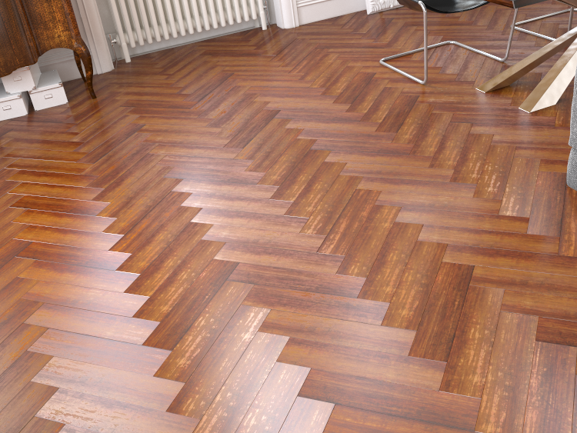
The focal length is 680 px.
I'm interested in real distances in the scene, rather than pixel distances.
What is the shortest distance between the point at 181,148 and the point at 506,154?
1.88m

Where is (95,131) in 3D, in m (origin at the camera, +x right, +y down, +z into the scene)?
(-1.27, -0.56, 4.53)

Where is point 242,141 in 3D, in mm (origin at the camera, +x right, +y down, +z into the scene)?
(-273, -451, 4091)

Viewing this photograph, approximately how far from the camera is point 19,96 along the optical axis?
4.92 m

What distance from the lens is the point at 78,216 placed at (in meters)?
3.54

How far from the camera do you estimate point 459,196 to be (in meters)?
3.20

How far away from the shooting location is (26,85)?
4942 millimetres

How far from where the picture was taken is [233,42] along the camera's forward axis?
5.93 m

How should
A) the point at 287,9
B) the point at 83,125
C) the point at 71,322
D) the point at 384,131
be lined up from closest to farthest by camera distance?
the point at 71,322 < the point at 384,131 < the point at 83,125 < the point at 287,9

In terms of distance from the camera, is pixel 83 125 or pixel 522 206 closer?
pixel 522 206

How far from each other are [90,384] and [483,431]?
1349 mm

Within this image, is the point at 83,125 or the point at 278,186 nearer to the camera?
the point at 278,186

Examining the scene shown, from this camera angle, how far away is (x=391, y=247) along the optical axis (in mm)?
2917

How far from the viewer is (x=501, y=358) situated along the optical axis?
227 centimetres

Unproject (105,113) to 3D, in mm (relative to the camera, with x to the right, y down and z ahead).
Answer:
(-1276, -721, 4809)

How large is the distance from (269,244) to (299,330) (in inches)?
24.4

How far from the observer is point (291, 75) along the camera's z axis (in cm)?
499

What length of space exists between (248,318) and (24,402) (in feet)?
2.74

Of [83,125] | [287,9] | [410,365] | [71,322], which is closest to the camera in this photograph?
[410,365]

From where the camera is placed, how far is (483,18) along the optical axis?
560 centimetres

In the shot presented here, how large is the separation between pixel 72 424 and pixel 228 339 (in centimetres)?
60

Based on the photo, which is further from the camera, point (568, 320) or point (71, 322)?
point (71, 322)

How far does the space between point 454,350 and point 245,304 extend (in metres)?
0.84
